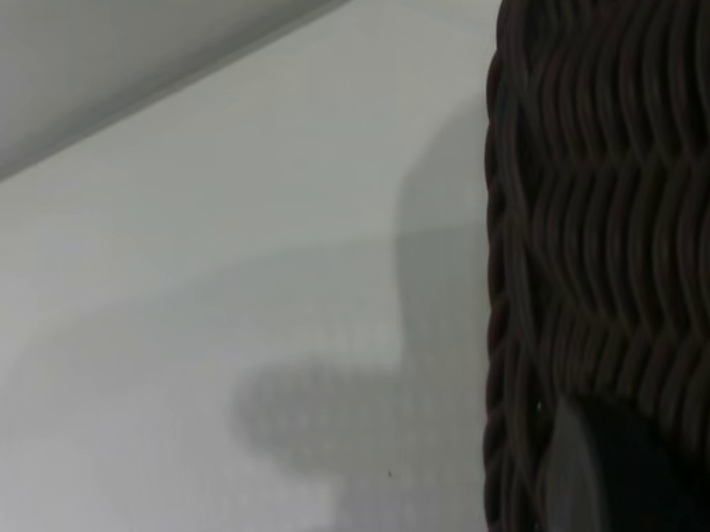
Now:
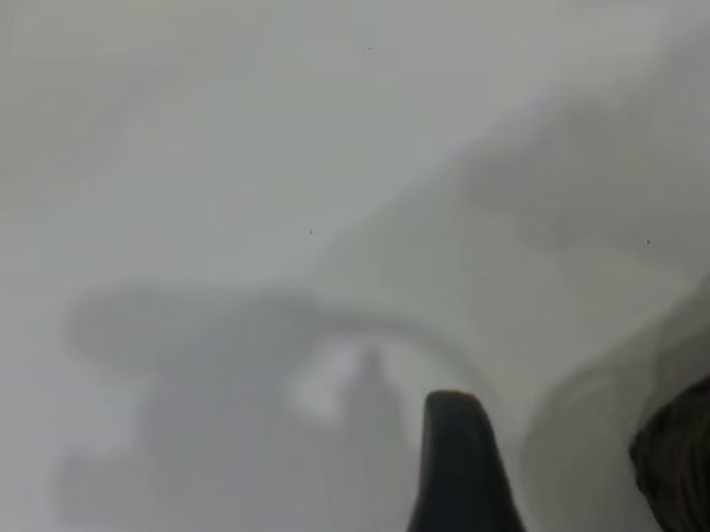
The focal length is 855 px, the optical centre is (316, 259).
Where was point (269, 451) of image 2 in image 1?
out of view
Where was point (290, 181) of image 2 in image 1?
[363, 388]
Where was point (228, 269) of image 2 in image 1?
[272, 490]
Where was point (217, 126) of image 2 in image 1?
[286, 310]
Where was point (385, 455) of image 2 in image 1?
out of view
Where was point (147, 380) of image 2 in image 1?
out of view
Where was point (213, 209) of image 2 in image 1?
[265, 410]
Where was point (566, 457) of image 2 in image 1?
out of view
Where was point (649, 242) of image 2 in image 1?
out of view
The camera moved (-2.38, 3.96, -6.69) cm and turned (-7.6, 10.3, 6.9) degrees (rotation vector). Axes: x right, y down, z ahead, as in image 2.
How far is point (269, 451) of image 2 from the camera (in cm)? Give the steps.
Same point in image 1: out of view, so can't triangulate
Estimated depth ≈ 35.2 cm
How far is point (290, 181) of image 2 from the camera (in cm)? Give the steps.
Same point in image 1: (363, 388)
Lens distortion: small
Corrected for the turn = (363, 388) rotated by (7.6, -10.3, -6.9) degrees = (217, 277)
Parallax in y = 277 − 181 = 96 px
Pixels from centre = 277 − 259 = 18 px
Depth = (focal length × move down − pixels from centre × move ahead) / parallax = (855 × 3.96 − 18 × (-6.69)) / 96 = (3385.8 − (-120.42)) / 96 = 3506.22 / 96 = 36.5 cm
